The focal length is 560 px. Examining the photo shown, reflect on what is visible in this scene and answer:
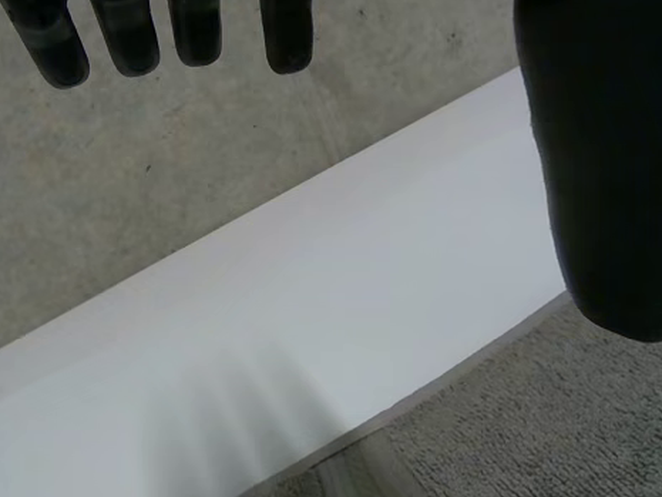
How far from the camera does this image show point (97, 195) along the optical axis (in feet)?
1.944

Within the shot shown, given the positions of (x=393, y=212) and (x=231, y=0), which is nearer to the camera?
(x=393, y=212)

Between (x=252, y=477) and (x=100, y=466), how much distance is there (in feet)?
0.395

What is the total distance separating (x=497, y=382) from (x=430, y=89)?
536mm

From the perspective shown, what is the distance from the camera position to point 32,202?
567 millimetres

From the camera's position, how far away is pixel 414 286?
1.244 ft

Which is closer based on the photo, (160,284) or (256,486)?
(256,486)

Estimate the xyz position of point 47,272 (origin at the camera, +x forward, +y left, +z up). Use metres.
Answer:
(0.590, 0.308, -0.026)

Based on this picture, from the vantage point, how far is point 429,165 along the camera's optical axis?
559mm

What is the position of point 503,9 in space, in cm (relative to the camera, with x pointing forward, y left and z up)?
(74.6, -23.0, 32.0)

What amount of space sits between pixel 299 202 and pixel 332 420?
35.4 cm

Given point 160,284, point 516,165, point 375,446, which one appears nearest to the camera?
point 375,446

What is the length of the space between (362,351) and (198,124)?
0.382m

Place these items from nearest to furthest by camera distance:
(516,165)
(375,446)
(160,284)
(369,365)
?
1. (375,446)
2. (369,365)
3. (516,165)
4. (160,284)

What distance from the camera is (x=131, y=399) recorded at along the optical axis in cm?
39.3

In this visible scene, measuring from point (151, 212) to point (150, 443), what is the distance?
1.093 ft

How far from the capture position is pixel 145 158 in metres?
0.604

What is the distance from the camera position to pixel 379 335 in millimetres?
347

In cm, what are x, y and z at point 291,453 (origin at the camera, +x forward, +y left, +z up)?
(28.9, 2.1, -10.5)

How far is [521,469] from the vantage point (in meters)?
0.228

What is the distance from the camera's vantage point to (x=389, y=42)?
27.16 inches

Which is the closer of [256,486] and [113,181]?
[256,486]

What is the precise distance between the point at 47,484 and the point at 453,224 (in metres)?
0.333
